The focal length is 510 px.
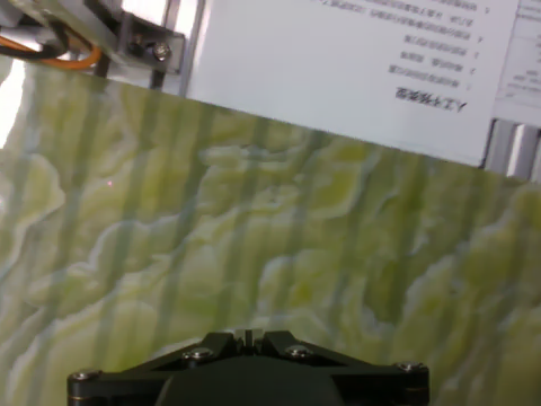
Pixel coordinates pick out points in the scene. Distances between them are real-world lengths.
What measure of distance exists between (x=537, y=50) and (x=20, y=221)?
383 mm

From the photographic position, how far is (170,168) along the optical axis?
0.358 meters

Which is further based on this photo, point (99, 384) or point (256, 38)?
point (256, 38)

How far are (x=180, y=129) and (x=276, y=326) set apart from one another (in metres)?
0.155

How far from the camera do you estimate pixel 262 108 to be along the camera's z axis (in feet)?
1.179

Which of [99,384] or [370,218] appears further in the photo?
[370,218]

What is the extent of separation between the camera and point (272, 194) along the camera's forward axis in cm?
36.1

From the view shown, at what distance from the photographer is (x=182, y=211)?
0.359 metres

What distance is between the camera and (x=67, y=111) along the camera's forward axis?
0.353 meters

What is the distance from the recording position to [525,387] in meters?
0.372

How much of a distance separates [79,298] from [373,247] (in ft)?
0.693

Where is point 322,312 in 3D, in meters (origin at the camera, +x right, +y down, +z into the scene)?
(0.037, 0.078, 0.365)

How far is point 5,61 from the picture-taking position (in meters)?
0.350

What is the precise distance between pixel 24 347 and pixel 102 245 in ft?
0.296

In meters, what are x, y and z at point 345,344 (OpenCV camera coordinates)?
(0.053, 0.101, 0.366)

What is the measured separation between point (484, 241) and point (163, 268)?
8.99 inches

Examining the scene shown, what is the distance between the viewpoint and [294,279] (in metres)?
0.363

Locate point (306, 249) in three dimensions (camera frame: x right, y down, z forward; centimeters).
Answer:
(2.5, 3.3, 36.3)

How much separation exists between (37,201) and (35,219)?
0.013 metres

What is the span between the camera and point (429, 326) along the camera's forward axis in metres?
0.368

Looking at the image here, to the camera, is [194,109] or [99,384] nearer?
[99,384]
